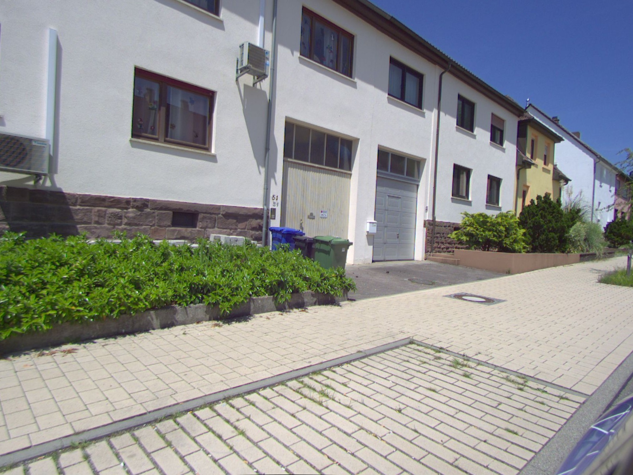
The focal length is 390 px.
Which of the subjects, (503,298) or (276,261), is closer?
(276,261)

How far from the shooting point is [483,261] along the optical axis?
1382 centimetres

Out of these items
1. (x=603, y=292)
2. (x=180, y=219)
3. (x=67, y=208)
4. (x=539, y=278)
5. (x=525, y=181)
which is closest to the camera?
(x=67, y=208)

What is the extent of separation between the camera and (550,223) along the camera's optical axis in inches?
661

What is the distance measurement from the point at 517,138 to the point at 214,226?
58.5 ft

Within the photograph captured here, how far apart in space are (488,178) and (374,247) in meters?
8.22

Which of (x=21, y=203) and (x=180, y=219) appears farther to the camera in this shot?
(x=180, y=219)

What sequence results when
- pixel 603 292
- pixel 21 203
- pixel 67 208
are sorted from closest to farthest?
pixel 21 203 → pixel 67 208 → pixel 603 292

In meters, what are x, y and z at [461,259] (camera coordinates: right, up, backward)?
(5.06, -0.74, -14.26)

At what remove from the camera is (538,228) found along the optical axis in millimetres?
17206

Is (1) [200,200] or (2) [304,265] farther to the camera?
(1) [200,200]

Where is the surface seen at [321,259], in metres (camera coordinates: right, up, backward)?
(0.09, -0.42, -7.94)

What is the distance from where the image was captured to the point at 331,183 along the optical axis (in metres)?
11.5

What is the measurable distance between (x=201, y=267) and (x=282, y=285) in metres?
1.32

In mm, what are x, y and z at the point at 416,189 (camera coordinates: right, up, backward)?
(3674, 1710, -14793)

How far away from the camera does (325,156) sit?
13528 millimetres

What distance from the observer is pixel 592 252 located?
19790 mm

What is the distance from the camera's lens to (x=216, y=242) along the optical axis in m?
8.05

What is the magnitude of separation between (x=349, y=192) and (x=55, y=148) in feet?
25.9

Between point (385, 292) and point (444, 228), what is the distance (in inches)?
322

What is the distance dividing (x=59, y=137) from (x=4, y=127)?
0.75 m

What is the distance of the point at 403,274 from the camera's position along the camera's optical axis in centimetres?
1085

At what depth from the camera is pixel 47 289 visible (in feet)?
13.2
